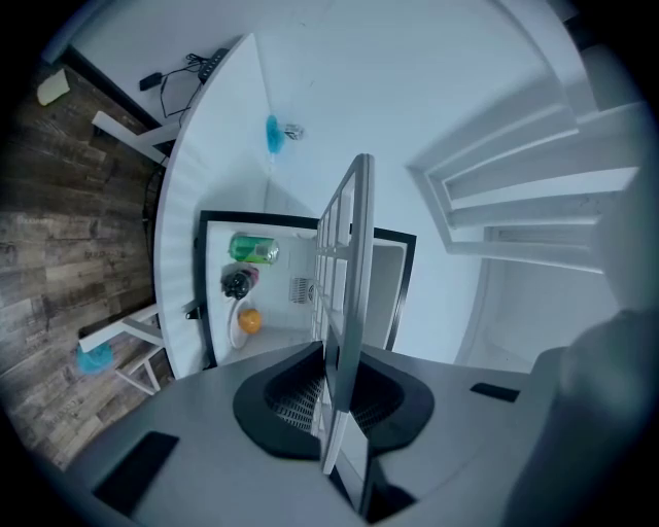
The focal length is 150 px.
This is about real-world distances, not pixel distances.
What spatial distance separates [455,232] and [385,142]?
2.854 feet

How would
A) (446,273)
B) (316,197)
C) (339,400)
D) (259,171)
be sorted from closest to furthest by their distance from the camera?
(339,400)
(259,171)
(316,197)
(446,273)

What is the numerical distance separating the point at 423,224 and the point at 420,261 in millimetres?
266

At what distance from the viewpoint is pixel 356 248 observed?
0.222 feet

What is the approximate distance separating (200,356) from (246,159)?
0.631m

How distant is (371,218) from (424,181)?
1.272 m

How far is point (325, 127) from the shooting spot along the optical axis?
660 millimetres

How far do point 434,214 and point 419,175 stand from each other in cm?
30.7

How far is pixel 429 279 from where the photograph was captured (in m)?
1.038

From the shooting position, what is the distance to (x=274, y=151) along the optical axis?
0.666 metres

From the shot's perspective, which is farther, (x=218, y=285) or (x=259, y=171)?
(x=259, y=171)

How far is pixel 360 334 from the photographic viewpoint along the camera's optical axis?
0.070m

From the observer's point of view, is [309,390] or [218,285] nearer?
[309,390]

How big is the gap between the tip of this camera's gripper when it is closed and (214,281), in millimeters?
334

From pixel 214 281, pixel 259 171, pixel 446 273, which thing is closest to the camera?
pixel 214 281

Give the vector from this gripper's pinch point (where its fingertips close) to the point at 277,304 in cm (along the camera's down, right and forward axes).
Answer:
(8.6, -19.2, 41.7)

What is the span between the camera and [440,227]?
101.6cm

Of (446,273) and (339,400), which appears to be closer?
(339,400)

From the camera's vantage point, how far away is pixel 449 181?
37.36 inches

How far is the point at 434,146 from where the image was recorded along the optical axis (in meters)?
0.674

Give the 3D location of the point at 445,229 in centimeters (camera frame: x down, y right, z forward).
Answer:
(-27.9, 89.7, 102.6)

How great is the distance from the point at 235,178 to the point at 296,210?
0.402 meters

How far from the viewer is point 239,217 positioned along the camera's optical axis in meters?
0.269

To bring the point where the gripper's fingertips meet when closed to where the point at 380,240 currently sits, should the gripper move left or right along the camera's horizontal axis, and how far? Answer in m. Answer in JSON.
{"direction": "right", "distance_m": 0.104}

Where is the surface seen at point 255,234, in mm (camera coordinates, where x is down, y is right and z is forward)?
(-79, -189, 374)

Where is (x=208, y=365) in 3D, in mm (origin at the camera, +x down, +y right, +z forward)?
(277, -331, 316)

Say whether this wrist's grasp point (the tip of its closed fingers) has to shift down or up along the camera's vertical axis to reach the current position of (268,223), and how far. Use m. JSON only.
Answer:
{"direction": "up", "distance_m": 0.132}
